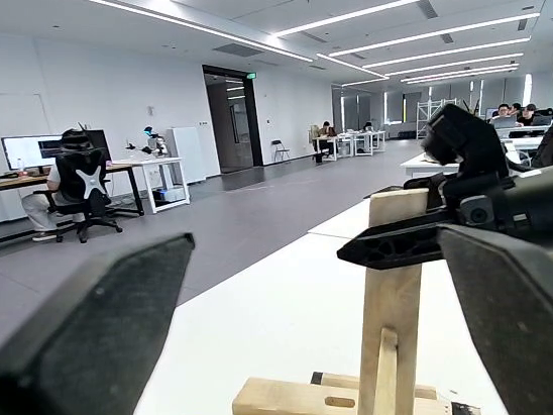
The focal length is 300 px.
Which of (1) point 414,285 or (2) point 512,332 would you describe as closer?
(2) point 512,332

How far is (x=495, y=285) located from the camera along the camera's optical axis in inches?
2.58

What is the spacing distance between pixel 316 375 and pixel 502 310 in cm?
33.4

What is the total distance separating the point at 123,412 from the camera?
62mm

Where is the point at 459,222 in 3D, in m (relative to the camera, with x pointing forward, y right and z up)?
(0.177, 0.109, -0.009)

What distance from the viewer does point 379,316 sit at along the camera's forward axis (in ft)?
0.682

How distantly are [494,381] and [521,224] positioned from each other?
0.469 ft

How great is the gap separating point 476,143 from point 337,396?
27.3cm

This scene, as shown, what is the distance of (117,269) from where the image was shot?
64 millimetres

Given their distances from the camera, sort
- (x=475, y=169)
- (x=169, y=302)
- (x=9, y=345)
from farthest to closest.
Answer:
(x=475, y=169) > (x=169, y=302) > (x=9, y=345)

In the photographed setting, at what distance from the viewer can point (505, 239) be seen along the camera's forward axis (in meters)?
0.068

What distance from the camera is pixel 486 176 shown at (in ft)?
0.593

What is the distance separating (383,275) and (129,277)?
173 mm

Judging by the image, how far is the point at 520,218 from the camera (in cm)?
17.3

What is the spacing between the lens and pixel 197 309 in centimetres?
51.4

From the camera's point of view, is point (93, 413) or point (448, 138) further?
point (448, 138)

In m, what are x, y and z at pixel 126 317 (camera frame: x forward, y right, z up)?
(0.064, -0.031, -0.023)

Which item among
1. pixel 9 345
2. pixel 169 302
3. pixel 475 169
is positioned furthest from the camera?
pixel 475 169

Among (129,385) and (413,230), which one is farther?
(413,230)

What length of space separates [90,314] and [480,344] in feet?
0.287

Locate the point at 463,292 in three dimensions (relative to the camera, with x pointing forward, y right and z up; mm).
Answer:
(80, 51, -23)

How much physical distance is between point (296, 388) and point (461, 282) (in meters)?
0.305

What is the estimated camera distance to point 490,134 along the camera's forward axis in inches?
7.18
